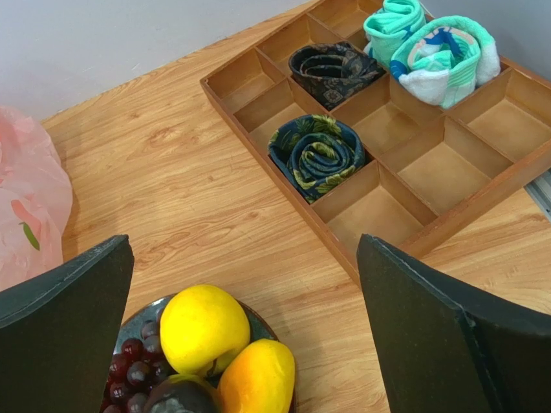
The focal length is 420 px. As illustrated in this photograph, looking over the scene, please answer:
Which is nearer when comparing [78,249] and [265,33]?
[78,249]

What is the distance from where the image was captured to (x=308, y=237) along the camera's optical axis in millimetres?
449

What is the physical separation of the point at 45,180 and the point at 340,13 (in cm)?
45.3

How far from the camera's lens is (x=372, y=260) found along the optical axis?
0.440 ft

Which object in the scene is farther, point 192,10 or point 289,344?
point 192,10

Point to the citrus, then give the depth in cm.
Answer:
(204, 328), 33.9 cm

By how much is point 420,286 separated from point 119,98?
652 mm

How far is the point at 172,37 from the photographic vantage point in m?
0.632

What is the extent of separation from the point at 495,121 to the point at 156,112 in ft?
1.452

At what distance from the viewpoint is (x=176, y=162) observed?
0.552 meters

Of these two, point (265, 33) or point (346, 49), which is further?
point (265, 33)

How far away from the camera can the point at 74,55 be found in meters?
0.611

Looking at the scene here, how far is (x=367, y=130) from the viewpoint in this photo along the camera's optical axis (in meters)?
0.492

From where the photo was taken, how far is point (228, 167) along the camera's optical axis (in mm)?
524

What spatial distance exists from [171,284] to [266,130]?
224 millimetres

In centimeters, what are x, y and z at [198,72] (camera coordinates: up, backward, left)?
(20.7, -63.1, 12.0)

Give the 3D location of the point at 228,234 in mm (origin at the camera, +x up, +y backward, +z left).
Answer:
(-32, -476, 54)

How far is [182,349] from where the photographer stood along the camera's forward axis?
34.0cm
